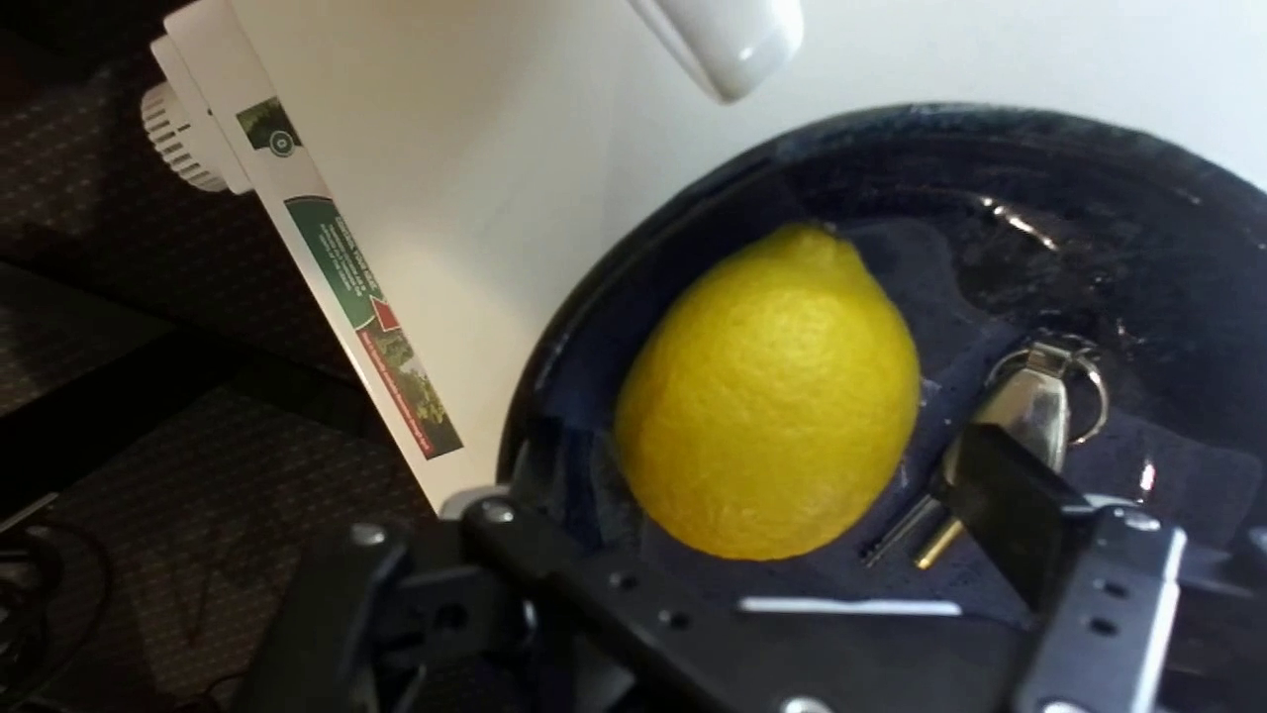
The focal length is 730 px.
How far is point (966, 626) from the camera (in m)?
0.094
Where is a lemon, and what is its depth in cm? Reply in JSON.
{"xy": [768, 407], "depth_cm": 13.3}
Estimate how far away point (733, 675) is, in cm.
7.4
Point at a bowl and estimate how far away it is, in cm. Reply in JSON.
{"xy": [1137, 248], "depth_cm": 15.3}
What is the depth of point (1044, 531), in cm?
12.9
